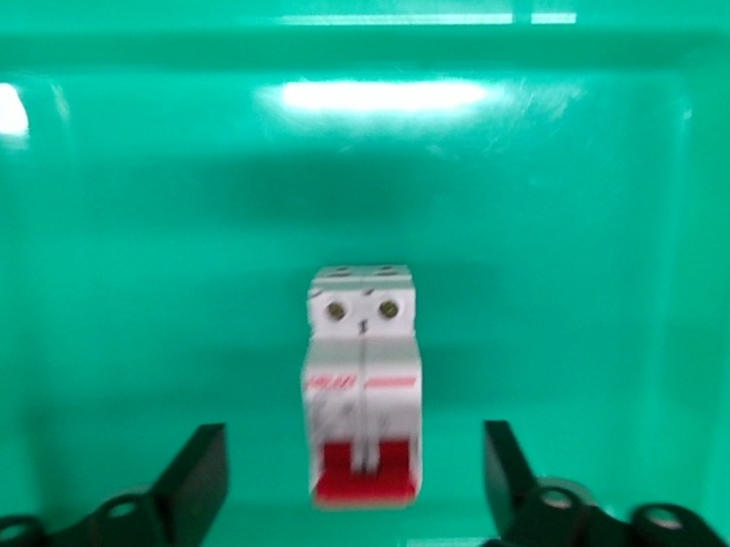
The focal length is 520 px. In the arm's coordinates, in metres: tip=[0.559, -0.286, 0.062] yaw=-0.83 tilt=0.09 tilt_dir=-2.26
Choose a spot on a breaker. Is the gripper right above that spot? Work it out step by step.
Breaker: at (361, 388)
Going straight down, the gripper lands at: (354, 438)
Gap right in the picture ≈ 0.003 m
Gap up in the picture ≈ 0.016 m
Picture right, in the arm's axes = (cos(yaw), sin(yaw)) = (cos(-0.83), sin(-0.83)) = (0.675, -0.738)
Picture up, in the arm's axes = (-sin(yaw), cos(yaw)) = (0.738, 0.675)
Move = gap right × picture right + gap up × picture up = 0.003 × (0.675, -0.738) + 0.016 × (0.738, 0.675) = (0.014, 0.009) m
Target = tip + move = (0.559, -0.286) + (0.014, 0.009) = (0.573, -0.277) m
Length of the move = √(0.014² + 0.009²) = 0.017 m
Lined up (within 0.02 m)? 0.017 < 0.02, so yes
